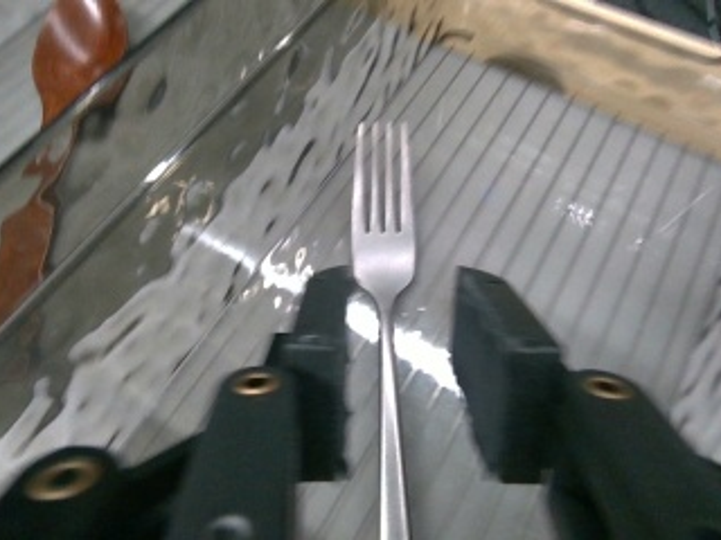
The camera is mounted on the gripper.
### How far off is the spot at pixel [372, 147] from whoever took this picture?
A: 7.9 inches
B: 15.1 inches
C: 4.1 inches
A

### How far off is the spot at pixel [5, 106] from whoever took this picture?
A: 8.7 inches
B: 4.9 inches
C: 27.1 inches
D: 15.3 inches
A

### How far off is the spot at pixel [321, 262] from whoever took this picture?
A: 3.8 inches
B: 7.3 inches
B

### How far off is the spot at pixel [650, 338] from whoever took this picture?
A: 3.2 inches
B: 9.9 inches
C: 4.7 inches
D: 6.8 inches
D

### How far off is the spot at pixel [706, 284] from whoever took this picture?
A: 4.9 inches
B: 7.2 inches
B

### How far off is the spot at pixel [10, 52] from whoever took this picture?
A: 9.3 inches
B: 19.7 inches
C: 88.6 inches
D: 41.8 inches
A

